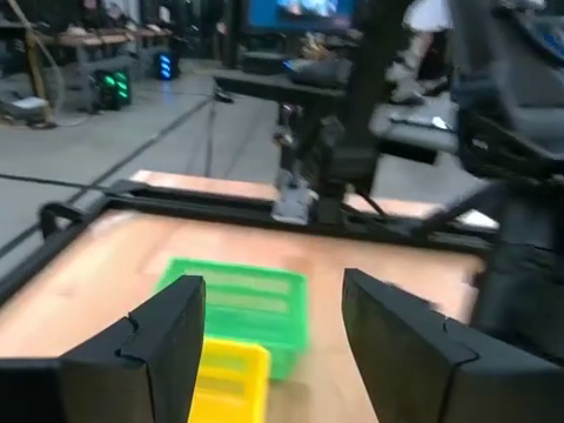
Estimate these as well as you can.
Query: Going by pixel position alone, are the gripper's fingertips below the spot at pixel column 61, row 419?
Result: No.
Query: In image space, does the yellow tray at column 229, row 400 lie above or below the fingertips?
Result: In the photo, the yellow tray at column 229, row 400 is below the fingertips.
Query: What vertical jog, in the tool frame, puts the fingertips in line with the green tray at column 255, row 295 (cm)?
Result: The gripper's vertical error to the green tray at column 255, row 295, expressed in its own frame, is 17.6 centimeters down.
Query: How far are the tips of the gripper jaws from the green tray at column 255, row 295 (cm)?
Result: I'd put it at 32.8 centimeters.
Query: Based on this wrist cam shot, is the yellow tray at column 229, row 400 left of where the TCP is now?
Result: Yes
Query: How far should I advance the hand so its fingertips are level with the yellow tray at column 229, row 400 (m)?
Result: Looks like 0.162 meters.
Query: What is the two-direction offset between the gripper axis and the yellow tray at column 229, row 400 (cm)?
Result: It's 1.7 centimeters left and 21.2 centimeters down in the gripper's frame.
